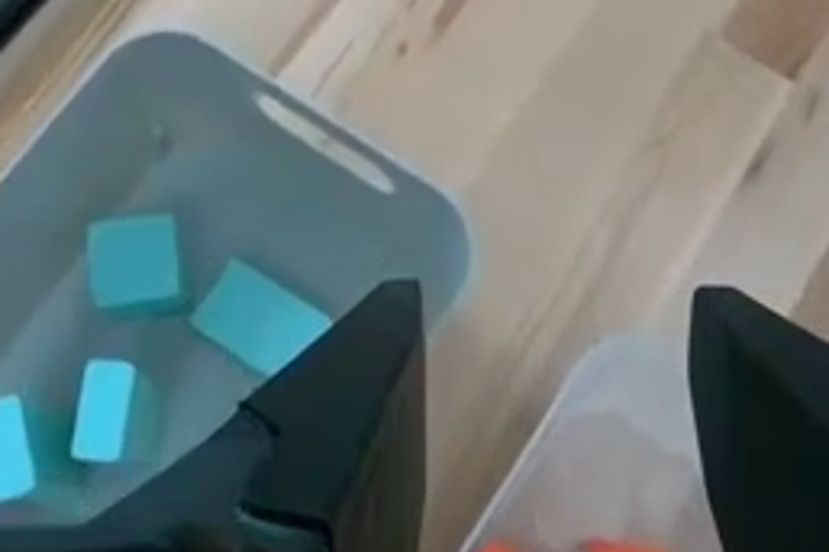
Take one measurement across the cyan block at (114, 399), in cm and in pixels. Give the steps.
True size: about 3.1 cm
Endpoints: (114, 359), (114, 463)
Size in pixels = 463 - 359 = 104 px
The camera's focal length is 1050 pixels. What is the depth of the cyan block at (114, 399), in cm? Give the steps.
Distance = focal length * true size / size in pixels = 1050 * 3.1 / 104 = 31.3 cm
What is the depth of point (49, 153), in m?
0.34
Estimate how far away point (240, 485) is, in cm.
6.5
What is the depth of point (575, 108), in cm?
43.5
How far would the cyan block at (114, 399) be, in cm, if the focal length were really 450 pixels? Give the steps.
Distance = focal length * true size / size in pixels = 450 * 3.1 / 104 = 13.4 cm
